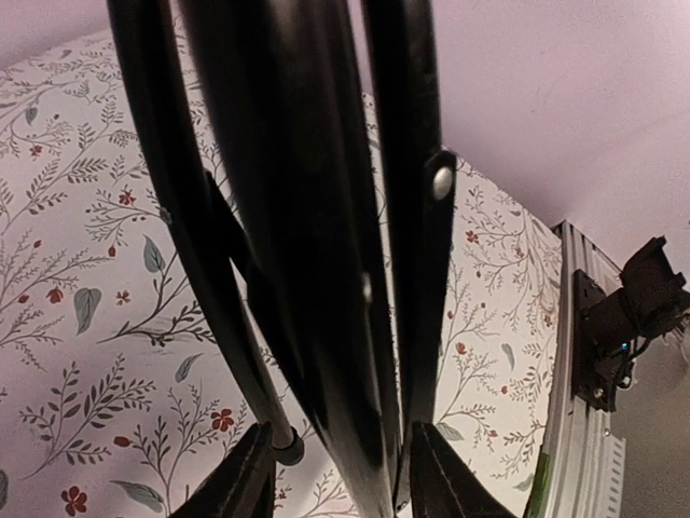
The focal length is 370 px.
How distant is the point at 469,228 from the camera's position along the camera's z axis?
0.398 meters

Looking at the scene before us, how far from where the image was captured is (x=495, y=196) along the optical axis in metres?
0.463

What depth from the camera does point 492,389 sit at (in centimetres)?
28.2

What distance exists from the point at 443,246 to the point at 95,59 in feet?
1.547

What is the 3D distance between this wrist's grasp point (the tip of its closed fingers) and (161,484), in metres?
0.142

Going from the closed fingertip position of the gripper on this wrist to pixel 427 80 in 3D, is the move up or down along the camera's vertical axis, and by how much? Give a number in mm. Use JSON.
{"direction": "up", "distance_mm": 82}

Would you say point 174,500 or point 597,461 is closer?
point 174,500

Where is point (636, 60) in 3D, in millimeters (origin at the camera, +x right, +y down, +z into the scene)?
(387, -253, 328)

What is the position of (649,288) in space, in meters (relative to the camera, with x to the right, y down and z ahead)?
(0.312, 0.035, 0.282)

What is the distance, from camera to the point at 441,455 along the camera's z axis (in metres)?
0.073

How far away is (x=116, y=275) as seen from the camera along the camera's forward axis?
0.717ft

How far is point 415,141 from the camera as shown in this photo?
64 millimetres

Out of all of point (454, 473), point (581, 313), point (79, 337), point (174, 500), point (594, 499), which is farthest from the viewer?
point (581, 313)

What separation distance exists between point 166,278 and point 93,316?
5.8 centimetres

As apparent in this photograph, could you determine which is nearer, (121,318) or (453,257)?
(121,318)

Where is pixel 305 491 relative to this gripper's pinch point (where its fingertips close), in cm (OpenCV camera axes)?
(-2.2, 9.0, 9.4)

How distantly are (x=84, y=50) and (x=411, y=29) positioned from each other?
494mm

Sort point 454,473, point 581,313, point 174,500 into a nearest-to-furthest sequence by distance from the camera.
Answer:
point 454,473 < point 174,500 < point 581,313

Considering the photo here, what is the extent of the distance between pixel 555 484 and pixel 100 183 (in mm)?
466

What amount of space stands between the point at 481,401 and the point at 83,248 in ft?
1.072

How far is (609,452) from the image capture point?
28.4cm

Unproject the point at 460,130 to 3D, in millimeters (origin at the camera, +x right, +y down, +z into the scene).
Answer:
(178, -185, 510)

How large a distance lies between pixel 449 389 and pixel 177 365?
0.199m

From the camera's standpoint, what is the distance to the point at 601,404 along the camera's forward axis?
307 mm

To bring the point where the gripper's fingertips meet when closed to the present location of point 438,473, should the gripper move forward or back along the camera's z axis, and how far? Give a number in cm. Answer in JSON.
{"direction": "back", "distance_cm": 2.5}

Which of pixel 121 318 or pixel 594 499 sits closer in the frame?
pixel 121 318

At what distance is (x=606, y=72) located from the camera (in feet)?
1.188
